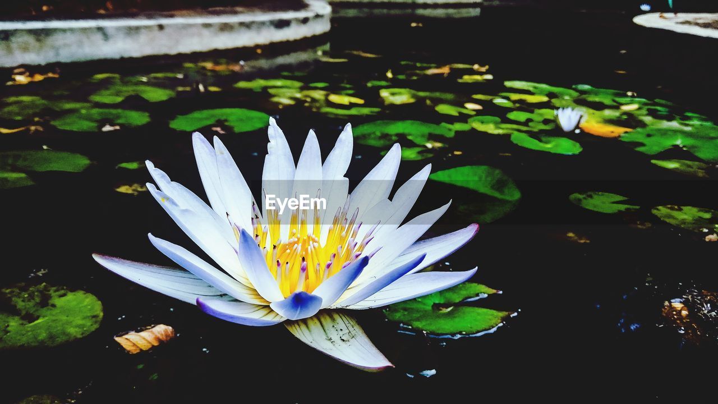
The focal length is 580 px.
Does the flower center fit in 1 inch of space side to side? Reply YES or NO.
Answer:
NO
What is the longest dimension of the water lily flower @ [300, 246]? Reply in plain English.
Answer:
The longest side of the water lily flower @ [300, 246] is approximately 5.2 inches.
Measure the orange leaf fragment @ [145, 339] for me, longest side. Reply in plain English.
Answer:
Measured end to end, the orange leaf fragment @ [145, 339] is approximately 0.7 inches.
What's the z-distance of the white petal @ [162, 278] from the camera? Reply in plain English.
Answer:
In camera coordinates, the white petal @ [162, 278] has a depth of 7.5 inches.
